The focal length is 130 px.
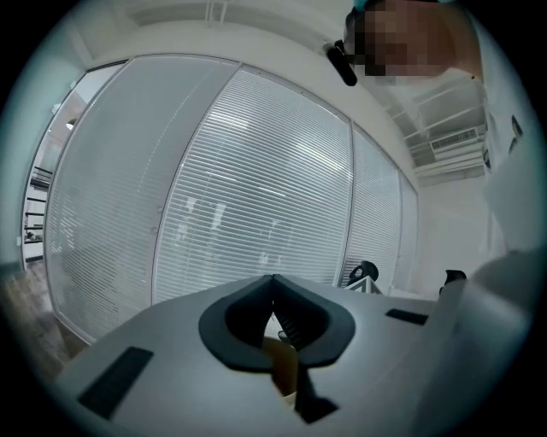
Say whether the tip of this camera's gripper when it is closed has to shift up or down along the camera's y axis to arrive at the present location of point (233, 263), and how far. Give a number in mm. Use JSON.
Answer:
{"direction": "down", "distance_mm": 163}

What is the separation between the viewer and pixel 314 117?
81.2 centimetres

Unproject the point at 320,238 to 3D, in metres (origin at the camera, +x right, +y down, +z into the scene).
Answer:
(0.281, 0.135, 0.744)

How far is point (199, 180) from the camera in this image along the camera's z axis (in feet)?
1.721

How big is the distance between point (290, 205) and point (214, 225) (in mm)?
389

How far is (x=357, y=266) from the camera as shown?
0.820 metres

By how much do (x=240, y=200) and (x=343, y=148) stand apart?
2.967 ft

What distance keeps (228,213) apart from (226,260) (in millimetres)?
214

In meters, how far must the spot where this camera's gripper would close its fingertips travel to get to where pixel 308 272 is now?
0.683

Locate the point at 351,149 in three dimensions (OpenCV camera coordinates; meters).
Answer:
(0.664, -0.567, 0.924)

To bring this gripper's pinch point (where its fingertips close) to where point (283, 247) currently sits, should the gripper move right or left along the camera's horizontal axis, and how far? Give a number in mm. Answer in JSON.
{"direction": "right", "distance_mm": 43}

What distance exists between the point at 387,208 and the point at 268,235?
4.335 ft

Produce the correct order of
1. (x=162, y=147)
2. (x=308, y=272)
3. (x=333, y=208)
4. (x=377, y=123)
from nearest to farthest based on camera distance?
(x=162, y=147)
(x=308, y=272)
(x=333, y=208)
(x=377, y=123)

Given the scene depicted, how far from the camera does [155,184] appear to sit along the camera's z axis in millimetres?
436

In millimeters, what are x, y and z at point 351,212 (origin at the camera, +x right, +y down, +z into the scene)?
(570, -24, 855)

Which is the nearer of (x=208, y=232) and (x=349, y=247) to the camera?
(x=208, y=232)

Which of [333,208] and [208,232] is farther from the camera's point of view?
[333,208]

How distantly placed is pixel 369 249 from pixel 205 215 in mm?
1223

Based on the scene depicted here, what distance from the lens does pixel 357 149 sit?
0.953 metres

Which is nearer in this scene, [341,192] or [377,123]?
[341,192]

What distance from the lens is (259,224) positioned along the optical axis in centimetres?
61.6

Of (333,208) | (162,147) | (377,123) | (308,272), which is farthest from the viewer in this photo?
(377,123)

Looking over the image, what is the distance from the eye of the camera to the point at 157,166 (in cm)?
44.2

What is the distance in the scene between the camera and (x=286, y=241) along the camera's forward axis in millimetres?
663

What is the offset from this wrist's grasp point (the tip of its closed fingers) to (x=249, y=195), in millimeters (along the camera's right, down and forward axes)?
(-121, -152, 498)

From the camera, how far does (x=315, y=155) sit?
0.774 metres

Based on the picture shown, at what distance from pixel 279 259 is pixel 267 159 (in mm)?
536
